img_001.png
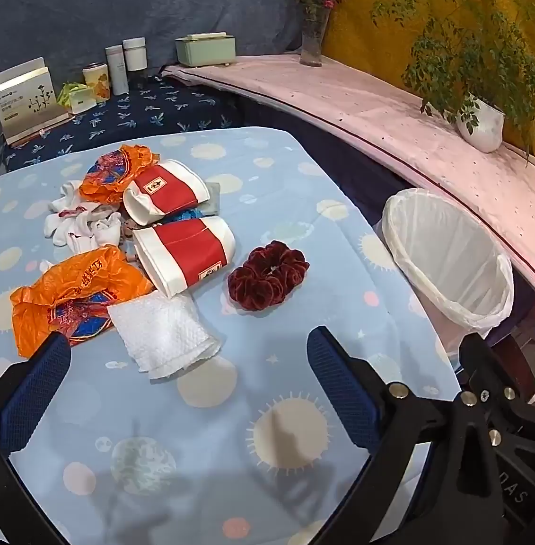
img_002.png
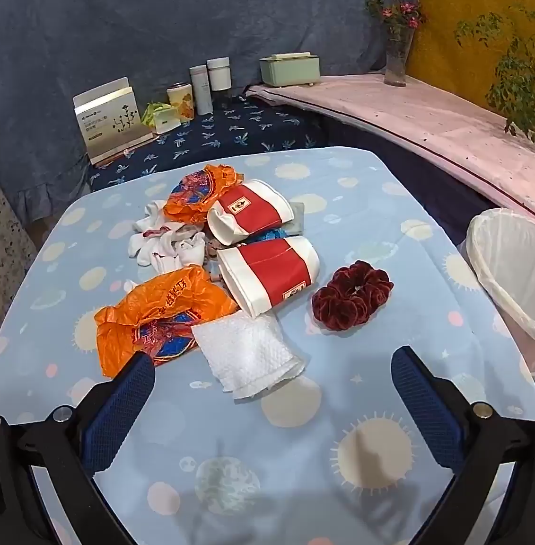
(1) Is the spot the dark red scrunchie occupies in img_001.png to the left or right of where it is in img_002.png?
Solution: left
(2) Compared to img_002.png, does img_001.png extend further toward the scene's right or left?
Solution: right
